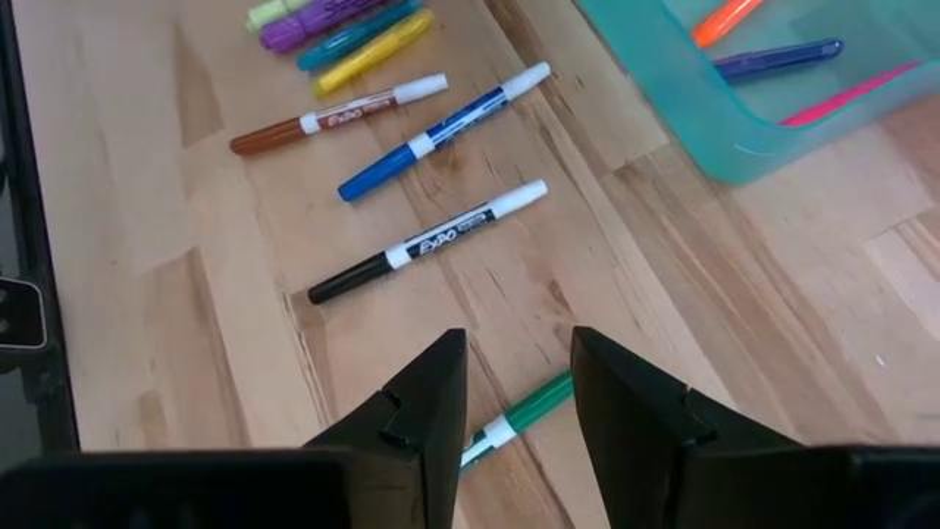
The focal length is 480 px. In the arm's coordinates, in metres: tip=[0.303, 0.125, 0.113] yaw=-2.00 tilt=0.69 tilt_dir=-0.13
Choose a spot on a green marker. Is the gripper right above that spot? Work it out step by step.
Green marker: at (523, 415)
Where the gripper would land: (563, 378)
Offset right in the image ≈ -0.018 m
Offset up in the image ≈ -0.016 m
Image right, in the arm's axes = (cos(yaw), sin(yaw)) = (cos(-2.00), sin(-2.00)) = (-0.416, -0.909)
Image up, in the arm's axes = (-sin(yaw), cos(yaw)) = (0.909, -0.416)
Move = offset right · image right + offset up · image up = -0.018 · (-0.416, -0.909) + (-0.016) · (0.909, -0.416) = (-0.007, 0.023) m
New position = tip + move = (0.303, 0.125) + (-0.007, 0.023) = (0.296, 0.148) m
Distance to move = √((-0.007)² + 0.023²) = 0.024 m
Lined up (within 0.02 m)? 0.024 ≥ 0.02, so no
